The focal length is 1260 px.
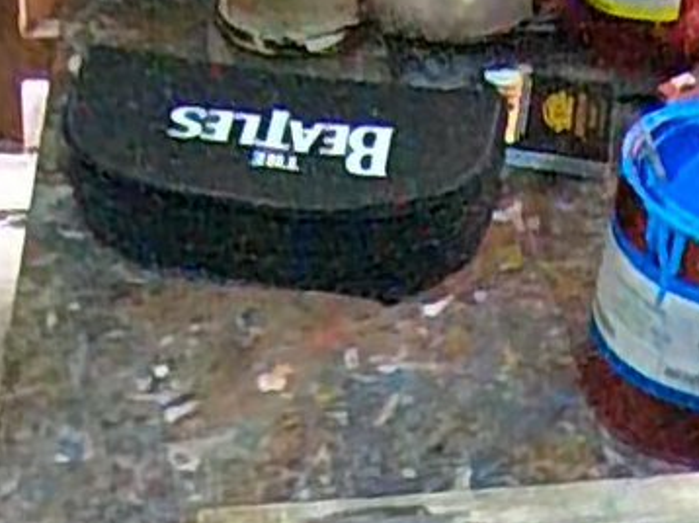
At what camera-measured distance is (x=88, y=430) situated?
1.979 feet

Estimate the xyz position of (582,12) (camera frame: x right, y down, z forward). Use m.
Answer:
(0.161, -0.172, 0.857)

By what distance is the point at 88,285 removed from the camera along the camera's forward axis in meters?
0.683

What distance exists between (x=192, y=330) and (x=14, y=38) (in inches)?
51.68

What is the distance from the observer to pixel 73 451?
1.954 feet

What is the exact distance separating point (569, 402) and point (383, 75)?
275mm

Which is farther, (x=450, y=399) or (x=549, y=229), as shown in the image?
(x=549, y=229)

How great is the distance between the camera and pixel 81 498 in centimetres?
57.5

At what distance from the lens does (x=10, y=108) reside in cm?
193.1

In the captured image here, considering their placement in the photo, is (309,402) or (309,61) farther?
(309,61)

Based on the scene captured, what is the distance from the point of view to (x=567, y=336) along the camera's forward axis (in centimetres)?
65.7

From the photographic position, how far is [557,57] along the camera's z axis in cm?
85.4

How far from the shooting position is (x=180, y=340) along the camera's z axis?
0.648 meters

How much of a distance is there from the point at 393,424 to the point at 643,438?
0.121 meters

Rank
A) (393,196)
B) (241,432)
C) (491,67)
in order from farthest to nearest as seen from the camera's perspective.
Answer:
(491,67), (393,196), (241,432)

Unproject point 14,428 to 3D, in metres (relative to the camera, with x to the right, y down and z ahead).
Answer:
(-0.152, 0.077, 0.605)

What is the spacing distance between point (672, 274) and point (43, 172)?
377 millimetres

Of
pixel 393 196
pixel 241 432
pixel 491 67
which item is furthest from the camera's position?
pixel 491 67

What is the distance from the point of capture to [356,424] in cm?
60.9

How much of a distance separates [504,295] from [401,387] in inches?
3.67

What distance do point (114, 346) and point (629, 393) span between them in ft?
0.836

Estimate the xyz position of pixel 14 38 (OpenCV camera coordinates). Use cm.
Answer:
(-46.8, -31.6, 185.5)

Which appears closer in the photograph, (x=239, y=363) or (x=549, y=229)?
(x=239, y=363)
